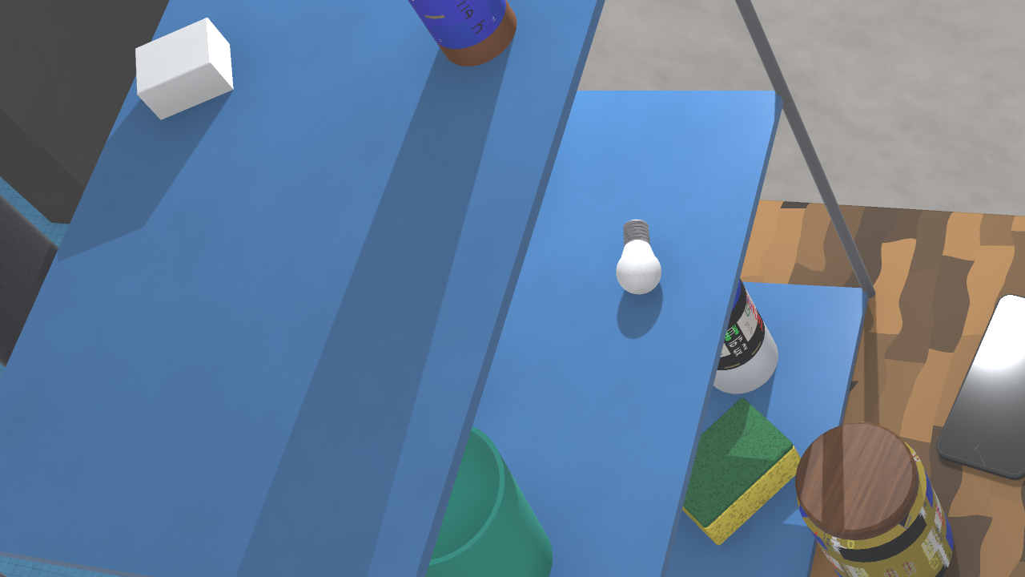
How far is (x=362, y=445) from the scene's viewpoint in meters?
0.792

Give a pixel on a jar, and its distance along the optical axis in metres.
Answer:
[872, 505], 1.123 metres

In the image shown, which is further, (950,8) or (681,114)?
(950,8)

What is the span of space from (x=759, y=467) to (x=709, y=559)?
0.269ft

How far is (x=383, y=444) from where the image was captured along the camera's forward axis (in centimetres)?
78.7

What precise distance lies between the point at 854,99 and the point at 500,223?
96.7 centimetres

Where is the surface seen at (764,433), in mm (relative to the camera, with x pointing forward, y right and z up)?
(1268, 186, -107)

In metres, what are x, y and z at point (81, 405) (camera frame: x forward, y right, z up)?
(0.873, -0.219, -0.059)

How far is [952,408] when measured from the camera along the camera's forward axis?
1.266 m

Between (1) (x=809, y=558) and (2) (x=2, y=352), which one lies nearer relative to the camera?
(2) (x=2, y=352)

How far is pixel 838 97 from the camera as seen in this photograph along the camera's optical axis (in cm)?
172.1

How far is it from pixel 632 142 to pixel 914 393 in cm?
31.1

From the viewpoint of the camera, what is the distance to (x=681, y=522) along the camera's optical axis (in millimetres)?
1303

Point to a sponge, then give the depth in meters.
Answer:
(737, 470), 1.262 meters

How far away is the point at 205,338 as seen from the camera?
0.863m

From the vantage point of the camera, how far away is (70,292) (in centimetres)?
91.8

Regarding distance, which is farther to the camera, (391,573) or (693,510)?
(693,510)

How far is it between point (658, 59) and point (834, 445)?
69.8 cm

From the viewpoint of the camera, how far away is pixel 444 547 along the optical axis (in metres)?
1.031
